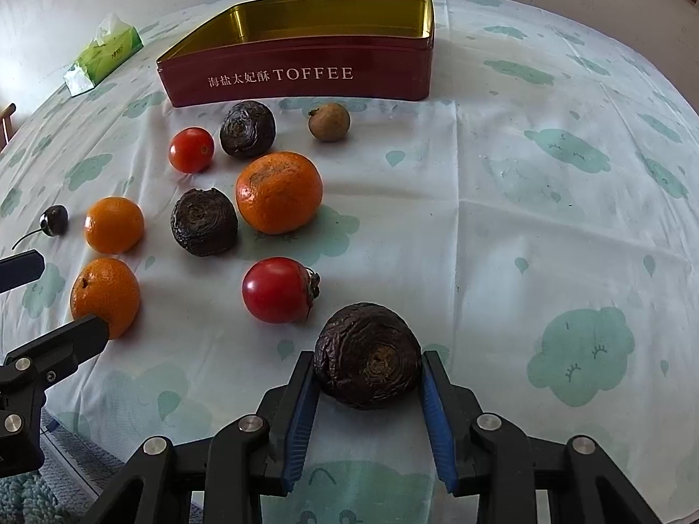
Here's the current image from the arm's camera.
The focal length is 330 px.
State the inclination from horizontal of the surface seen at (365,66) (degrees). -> 88
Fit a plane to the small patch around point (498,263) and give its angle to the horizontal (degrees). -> 0
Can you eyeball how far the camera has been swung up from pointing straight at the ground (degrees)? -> 31
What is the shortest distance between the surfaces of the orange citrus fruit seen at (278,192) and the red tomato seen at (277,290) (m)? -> 0.02
